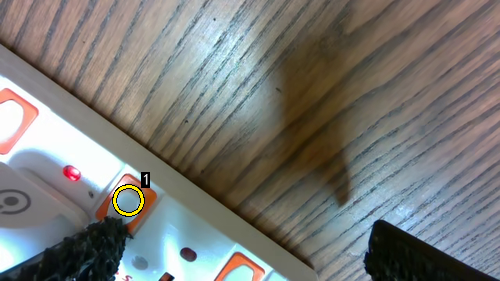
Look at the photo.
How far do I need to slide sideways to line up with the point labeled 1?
4.6 cm to the left

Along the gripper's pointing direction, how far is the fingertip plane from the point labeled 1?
~0.7 cm

